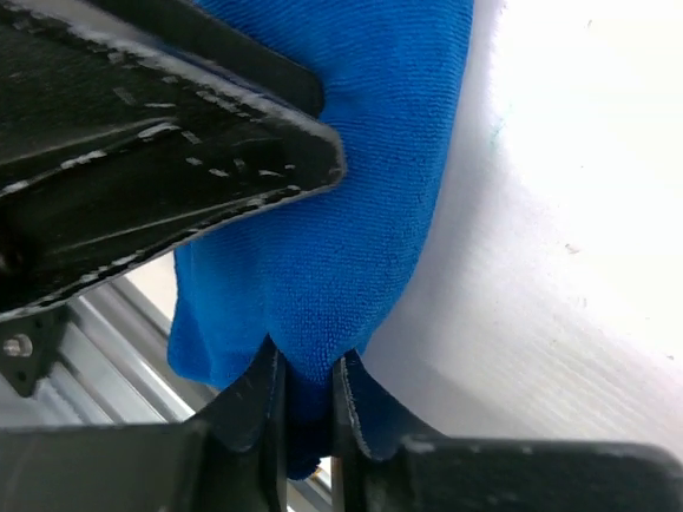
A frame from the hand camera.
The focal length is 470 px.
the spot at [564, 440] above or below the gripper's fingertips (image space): Below.
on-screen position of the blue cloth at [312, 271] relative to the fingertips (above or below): Above.
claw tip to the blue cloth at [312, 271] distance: 3.9cm.
